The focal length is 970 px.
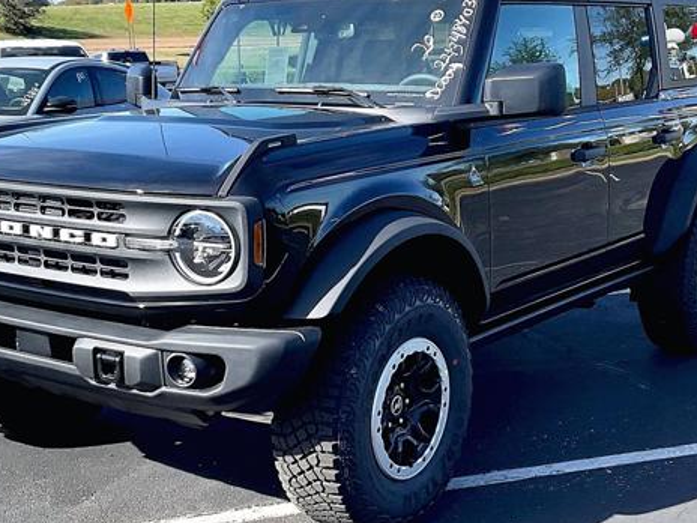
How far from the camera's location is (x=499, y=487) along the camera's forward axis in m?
3.99

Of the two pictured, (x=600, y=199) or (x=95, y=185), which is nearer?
(x=95, y=185)

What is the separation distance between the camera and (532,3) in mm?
4493

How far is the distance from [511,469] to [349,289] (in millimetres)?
1470

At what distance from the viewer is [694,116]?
5622 millimetres

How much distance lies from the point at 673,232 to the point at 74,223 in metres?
3.43

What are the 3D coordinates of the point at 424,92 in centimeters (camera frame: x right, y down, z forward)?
(32, -71, 409)

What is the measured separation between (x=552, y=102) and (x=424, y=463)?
59.0 inches

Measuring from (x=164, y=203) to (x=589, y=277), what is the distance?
260cm

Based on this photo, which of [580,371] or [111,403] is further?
[580,371]

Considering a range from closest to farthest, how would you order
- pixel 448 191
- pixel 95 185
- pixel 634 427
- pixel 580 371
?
1. pixel 95 185
2. pixel 448 191
3. pixel 634 427
4. pixel 580 371

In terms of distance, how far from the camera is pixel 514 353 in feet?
19.2

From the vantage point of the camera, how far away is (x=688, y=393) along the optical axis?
517cm

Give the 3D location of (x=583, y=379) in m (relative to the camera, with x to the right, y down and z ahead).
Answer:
(1.29, 0.65, 5.39)

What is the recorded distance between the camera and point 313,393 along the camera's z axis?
3.26 m

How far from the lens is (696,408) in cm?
495

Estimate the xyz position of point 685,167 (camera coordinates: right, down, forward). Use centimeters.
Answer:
(186, -52, 543)

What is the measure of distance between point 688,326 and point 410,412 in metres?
2.62

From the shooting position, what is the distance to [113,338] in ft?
10.0

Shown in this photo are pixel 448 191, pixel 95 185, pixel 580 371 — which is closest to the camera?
pixel 95 185

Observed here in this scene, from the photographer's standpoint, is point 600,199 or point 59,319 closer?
point 59,319

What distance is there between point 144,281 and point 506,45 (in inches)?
83.2

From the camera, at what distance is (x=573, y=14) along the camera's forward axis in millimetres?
4782
